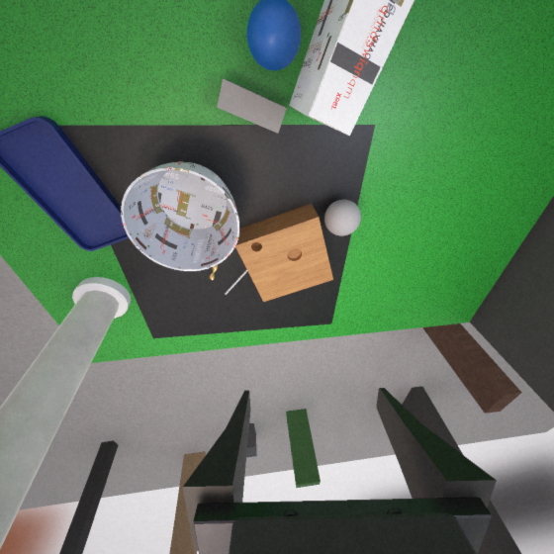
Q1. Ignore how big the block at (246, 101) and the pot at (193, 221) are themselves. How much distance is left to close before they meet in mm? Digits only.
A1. 69

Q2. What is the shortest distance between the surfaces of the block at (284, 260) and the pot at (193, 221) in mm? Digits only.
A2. 16

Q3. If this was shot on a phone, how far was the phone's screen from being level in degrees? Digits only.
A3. 39

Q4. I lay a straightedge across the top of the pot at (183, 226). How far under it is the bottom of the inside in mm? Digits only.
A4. 89

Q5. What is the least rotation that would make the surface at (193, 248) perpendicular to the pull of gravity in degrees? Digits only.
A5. 78

